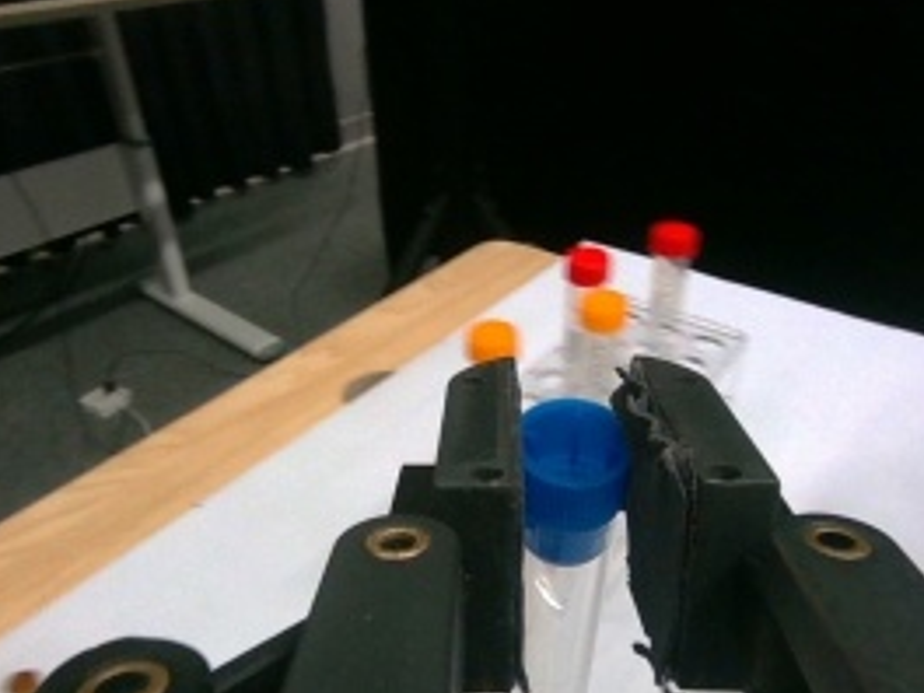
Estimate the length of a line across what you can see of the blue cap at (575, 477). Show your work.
True size ~ 2.0 cm
Edges: (575, 400), (575, 561)
Size in pixels = 561 - 400 = 161 px
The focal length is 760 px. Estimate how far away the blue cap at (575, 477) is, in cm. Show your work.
Distance from the camera = focal length * true size / size in pixels = 760 * 2.0 / 161 = 9.4 cm
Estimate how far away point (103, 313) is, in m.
1.796
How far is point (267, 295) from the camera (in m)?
1.871
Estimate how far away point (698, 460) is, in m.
0.074
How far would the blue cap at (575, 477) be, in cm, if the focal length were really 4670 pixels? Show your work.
Distance from the camera = focal length * true size / size in pixels = 4670 * 2.0 / 161 = 58.0 cm
